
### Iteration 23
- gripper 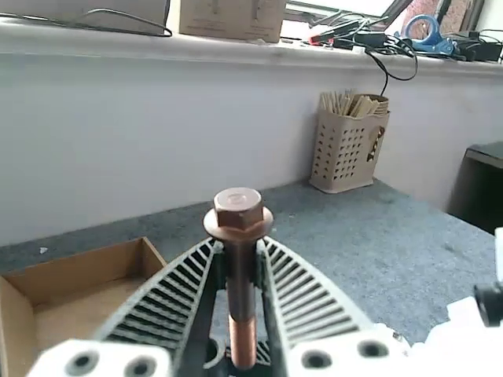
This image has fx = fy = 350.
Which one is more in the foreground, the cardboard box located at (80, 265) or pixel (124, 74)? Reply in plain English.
Comparing the cardboard box located at (80, 265) with pixel (124, 74), the nearer to the camera is the cardboard box located at (80, 265).
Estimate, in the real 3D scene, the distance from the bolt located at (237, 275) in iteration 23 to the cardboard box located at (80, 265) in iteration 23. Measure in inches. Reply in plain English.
Measured in 3D, the distance from the bolt located at (237, 275) in iteration 23 to the cardboard box located at (80, 265) in iteration 23 is 13.0 inches.
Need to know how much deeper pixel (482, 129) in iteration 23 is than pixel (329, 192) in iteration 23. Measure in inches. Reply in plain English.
From the camera, pixel (482, 129) in iteration 23 is more distant than pixel (329, 192) in iteration 23 by 16.9 inches.

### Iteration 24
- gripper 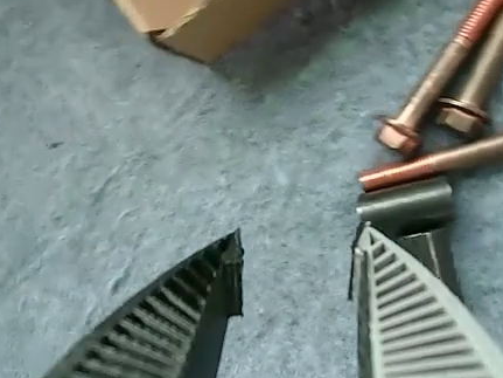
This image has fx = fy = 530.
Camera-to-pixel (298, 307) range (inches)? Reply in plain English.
The range from the camera to pixel (298, 307) is 8.7 inches.

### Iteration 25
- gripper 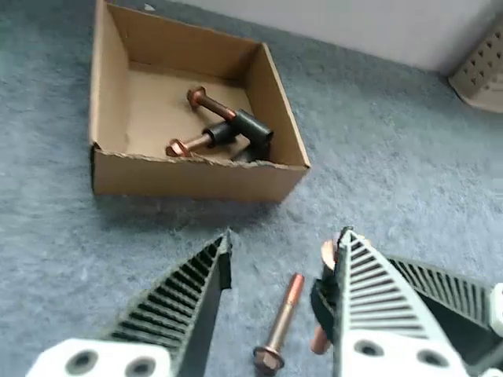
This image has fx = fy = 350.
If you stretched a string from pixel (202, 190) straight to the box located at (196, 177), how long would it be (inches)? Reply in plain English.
The distance of pixel (202, 190) from the box located at (196, 177) is about 0.8 inches.
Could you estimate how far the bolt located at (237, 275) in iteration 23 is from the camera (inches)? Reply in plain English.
The bolt located at (237, 275) in iteration 23 has a depth from the camera of 4.5 inches.
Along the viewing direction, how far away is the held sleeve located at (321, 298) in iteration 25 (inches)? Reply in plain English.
Relative to the camera, the held sleeve located at (321, 298) in iteration 25 sits at a depth of 5.4 inches.
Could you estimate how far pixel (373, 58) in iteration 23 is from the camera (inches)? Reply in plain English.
The distance from the camera to pixel (373, 58) in iteration 23 comes out to 27.2 inches.
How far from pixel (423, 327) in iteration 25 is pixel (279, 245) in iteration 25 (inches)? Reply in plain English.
distance from pixel (279, 245) in iteration 25 to pixel (423, 327) in iteration 25 is roughly 7.9 inches
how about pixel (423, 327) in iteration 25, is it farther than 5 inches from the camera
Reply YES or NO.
NO
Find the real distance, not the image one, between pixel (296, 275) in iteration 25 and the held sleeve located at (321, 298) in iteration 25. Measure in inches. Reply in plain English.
The 3D distance between pixel (296, 275) in iteration 25 and the held sleeve located at (321, 298) in iteration 25 comes to 5.0 inches.
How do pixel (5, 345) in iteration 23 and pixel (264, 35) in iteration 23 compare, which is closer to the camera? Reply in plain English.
Of the two, pixel (5, 345) in iteration 23 and pixel (264, 35) in iteration 23, the one nearest the camera is pixel (5, 345) in iteration 23.
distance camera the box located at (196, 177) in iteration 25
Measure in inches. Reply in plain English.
The picture puts the box located at (196, 177) in iteration 25 at a depth of 9.8 inches.
